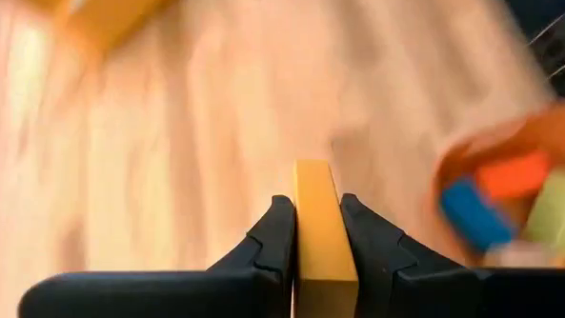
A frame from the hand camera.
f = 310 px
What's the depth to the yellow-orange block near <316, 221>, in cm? Approximately 8.9 centimeters.
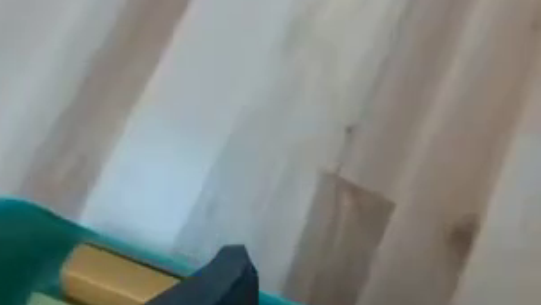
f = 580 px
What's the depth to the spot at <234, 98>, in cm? Approximately 28.5 centimeters.
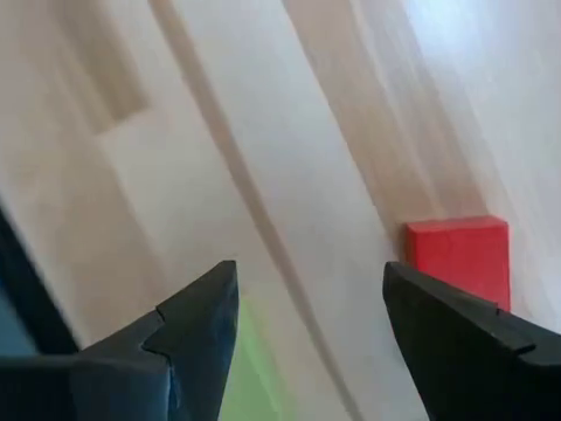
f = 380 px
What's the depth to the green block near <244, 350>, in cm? Approximately 14.8 centimeters.
